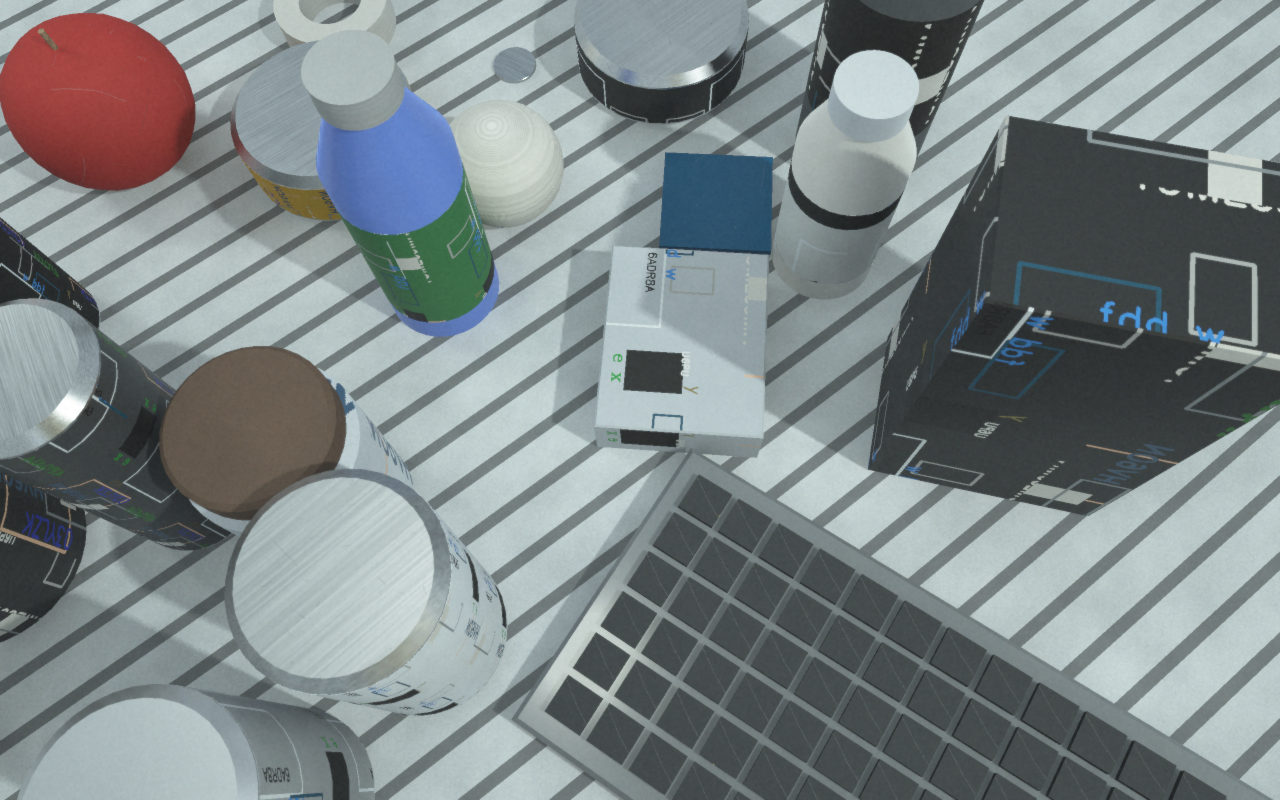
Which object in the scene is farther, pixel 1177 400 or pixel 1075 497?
pixel 1075 497

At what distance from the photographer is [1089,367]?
0.928 feet

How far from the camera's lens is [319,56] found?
1.007ft

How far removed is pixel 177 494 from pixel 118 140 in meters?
0.17

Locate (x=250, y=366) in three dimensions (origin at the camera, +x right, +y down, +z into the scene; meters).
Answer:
(-0.130, -0.011, 0.317)

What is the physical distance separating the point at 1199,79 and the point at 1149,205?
10.69 inches

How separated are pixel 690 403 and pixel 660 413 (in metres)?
0.01

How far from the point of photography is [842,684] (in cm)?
36.2

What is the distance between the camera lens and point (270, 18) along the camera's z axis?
505 mm

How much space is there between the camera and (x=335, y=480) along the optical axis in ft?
0.93

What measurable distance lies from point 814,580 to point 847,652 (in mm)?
30

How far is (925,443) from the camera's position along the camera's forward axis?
0.37 metres

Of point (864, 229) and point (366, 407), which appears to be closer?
point (864, 229)

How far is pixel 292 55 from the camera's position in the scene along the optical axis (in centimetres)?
45.2

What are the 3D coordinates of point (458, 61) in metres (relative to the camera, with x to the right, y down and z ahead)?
(-0.094, -0.175, 0.493)

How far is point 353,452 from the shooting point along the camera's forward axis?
32.5 centimetres

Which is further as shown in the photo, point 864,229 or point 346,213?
point 864,229
